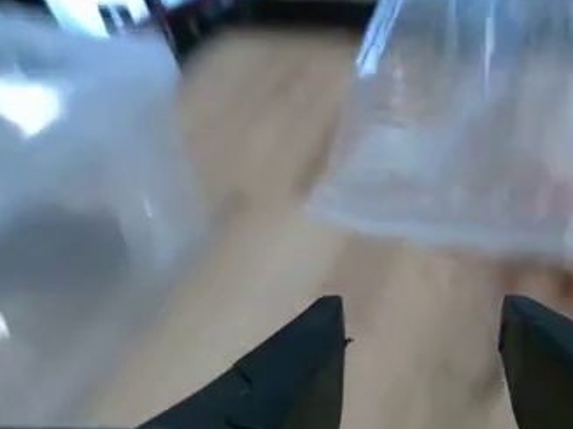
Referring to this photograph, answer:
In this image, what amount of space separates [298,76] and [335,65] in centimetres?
4.4

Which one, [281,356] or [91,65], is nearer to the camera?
[281,356]

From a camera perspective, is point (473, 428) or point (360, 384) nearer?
point (473, 428)

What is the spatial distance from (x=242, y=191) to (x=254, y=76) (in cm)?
20.7

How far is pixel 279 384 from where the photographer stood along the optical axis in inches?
2.76

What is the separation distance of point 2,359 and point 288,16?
519 mm

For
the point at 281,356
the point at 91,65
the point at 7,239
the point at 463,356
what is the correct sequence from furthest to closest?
the point at 91,65
the point at 463,356
the point at 7,239
the point at 281,356

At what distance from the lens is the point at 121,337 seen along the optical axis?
41.3cm

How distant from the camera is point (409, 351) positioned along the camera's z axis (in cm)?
34.8

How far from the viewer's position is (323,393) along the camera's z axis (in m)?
0.083

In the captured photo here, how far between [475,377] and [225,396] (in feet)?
0.959

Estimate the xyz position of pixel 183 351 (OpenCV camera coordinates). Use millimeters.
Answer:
(-69, 93, 393)

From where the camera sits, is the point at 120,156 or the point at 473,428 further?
the point at 120,156

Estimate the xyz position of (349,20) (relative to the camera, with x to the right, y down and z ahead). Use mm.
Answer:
(79, -238, 692)

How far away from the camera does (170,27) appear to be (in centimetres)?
77.7

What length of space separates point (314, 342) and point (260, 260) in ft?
1.174

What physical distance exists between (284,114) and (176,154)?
0.655 ft

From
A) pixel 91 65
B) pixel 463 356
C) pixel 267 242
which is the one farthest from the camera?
pixel 267 242

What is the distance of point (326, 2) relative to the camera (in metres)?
0.740

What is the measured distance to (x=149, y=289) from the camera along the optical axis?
16.78 inches

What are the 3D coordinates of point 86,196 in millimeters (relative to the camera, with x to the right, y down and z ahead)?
(-113, -10, 339)

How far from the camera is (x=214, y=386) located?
0.071 meters

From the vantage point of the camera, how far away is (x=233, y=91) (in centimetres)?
64.6
